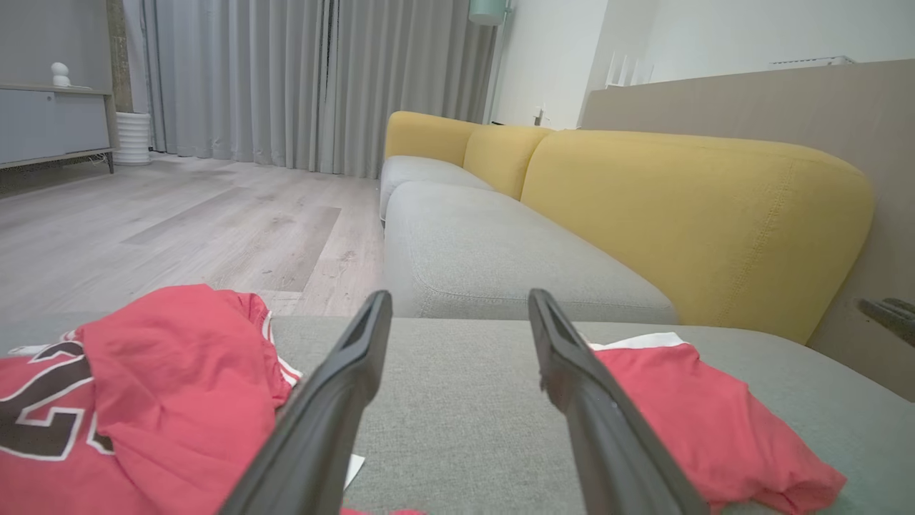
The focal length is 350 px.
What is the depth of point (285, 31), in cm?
287.8
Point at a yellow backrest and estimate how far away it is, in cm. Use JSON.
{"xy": [732, 217], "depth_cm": 66.7}
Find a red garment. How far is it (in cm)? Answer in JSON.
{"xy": [745, 458], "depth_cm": 22.1}
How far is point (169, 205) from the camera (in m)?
1.737
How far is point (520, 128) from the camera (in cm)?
183.1
